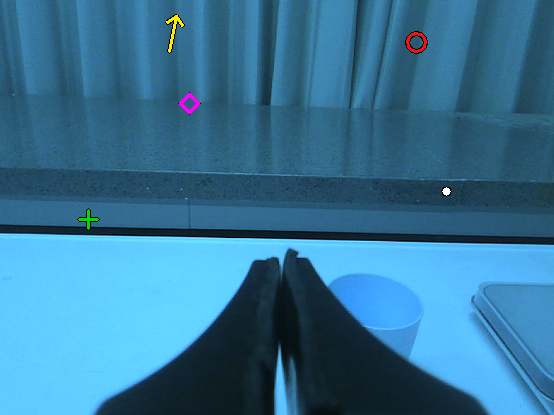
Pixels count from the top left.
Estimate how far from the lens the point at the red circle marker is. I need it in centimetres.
113.4 centimetres
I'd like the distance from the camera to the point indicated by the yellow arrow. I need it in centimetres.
106.9 centimetres
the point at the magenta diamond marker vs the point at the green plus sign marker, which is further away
the point at the magenta diamond marker
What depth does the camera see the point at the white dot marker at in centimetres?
60.1 centimetres
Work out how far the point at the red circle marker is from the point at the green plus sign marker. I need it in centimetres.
93.3 centimetres
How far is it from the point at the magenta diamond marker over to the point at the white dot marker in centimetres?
72.0 centimetres
